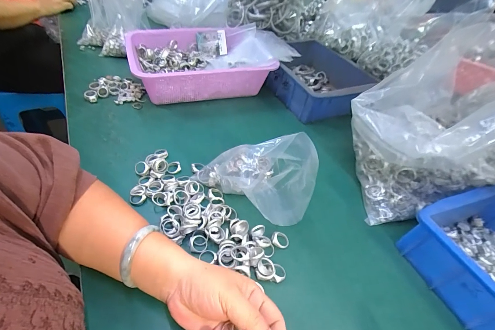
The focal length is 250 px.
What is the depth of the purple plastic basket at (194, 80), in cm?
57.2
